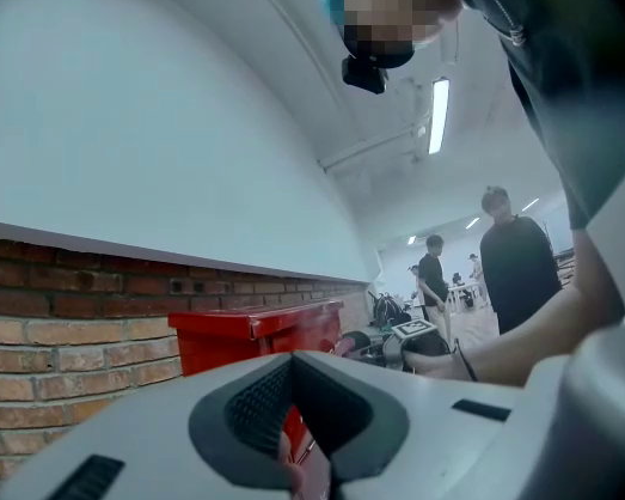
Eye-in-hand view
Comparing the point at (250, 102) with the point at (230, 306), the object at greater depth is the point at (250, 102).
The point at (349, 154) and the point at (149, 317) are 211 centimetres apart.
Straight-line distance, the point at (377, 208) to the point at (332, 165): 146 centimetres.
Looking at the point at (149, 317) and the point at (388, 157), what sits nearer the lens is the point at (149, 317).
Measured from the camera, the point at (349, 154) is 185 centimetres away.
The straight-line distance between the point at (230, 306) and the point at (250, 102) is 110 centimetres.
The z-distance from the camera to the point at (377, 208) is 313 centimetres.
